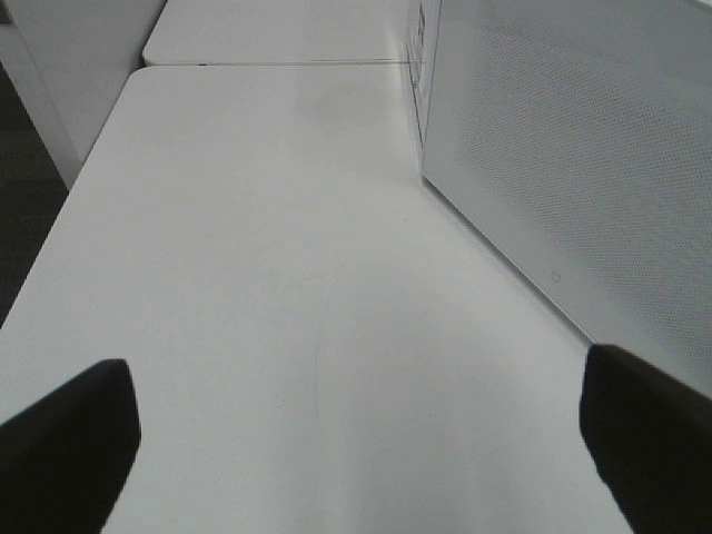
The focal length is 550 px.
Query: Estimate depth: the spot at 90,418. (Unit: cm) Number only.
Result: 10.1
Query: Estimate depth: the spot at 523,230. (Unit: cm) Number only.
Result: 43.3
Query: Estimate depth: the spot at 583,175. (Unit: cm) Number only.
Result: 35.6
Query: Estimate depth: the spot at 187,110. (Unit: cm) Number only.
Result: 62.7
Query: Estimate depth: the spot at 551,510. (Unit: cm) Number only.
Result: 33.6
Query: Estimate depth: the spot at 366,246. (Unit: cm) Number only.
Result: 48.5
